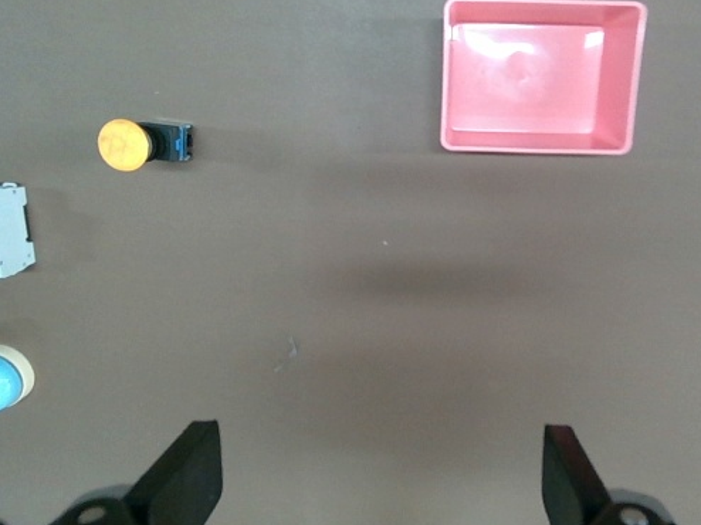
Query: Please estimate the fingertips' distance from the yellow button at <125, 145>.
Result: My estimate: 349 millimeters.
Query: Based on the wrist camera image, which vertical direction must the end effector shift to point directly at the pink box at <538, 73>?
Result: It's up.
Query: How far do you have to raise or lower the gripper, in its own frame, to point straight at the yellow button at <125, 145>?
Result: It's 101 millimeters up.
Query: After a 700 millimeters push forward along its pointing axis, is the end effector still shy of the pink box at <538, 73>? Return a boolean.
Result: False
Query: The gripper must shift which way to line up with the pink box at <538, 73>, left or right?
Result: I'd say right.
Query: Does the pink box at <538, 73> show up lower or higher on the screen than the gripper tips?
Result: The pink box at <538, 73> is higher in the shot.
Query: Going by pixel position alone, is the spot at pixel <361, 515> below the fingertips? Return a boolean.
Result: True.
